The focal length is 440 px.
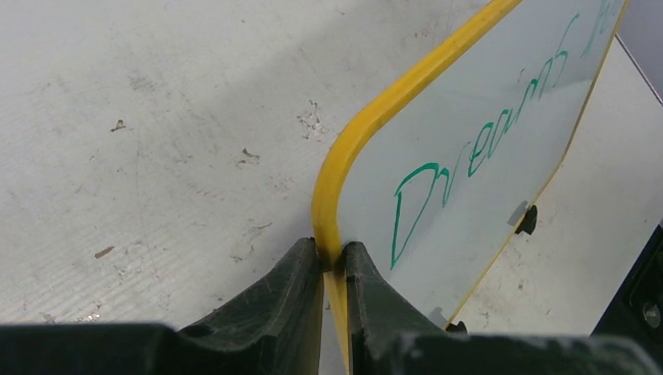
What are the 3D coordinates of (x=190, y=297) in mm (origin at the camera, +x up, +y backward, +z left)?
(-77, -311, 99)

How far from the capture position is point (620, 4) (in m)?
0.31

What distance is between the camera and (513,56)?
186 millimetres

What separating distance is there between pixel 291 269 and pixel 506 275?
37.6 cm

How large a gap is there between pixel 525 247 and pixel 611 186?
183 millimetres

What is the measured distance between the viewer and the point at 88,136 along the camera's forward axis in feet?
1.03

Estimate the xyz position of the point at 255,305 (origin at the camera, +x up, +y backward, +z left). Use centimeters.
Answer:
(-2.4, -8.9, 1.5)

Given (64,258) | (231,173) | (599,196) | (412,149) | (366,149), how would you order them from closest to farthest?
(366,149) → (412,149) → (64,258) → (231,173) → (599,196)

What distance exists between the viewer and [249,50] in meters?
0.39

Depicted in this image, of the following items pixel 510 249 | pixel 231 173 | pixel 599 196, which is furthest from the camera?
pixel 599 196

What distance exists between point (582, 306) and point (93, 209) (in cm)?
47.6

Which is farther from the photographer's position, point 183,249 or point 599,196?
point 599,196

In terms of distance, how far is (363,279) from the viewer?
0.338 feet

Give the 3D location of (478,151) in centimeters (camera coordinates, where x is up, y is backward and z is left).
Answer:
(1.7, -20.8, -7.0)

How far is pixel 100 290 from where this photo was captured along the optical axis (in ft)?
0.95

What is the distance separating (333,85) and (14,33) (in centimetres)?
24.2

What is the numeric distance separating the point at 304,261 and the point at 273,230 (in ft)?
0.77

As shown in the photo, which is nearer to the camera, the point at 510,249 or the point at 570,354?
the point at 570,354

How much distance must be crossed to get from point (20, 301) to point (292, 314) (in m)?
0.27

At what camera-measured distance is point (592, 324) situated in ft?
1.51

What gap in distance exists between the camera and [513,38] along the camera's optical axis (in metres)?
0.18

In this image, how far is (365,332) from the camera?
71 millimetres

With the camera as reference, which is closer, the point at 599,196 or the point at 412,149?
the point at 412,149
